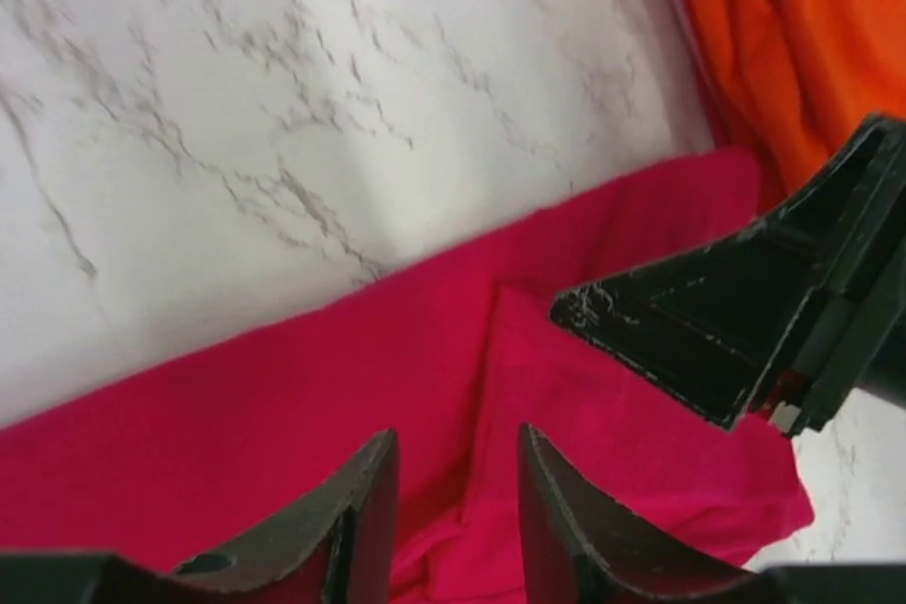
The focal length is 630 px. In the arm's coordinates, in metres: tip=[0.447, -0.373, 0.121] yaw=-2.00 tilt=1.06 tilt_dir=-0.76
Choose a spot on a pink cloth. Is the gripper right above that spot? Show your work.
Pink cloth: at (165, 462)
Where the gripper would land: (333, 435)
Error right in the picture ≈ -0.055 m
Error up in the picture ≈ -0.008 m
Picture right, in the arm's axes = (cos(yaw), sin(yaw)) = (cos(-2.00), sin(-2.00)) = (-0.416, -0.909)
Picture up, in the arm's axes = (-sin(yaw), cos(yaw)) = (0.909, -0.416)
Move = error right · picture right + error up · picture up = -0.055 · (-0.416, -0.909) + (-0.008) · (0.909, -0.416) = (0.016, 0.053) m
Goal = tip + move = (0.447, -0.373) + (0.016, 0.053) = (0.463, -0.320) m
Length of the move = √(0.016² + 0.053²) = 0.055 m
Lined up (within 0.02 m)? 0.055 ≥ 0.02, so no
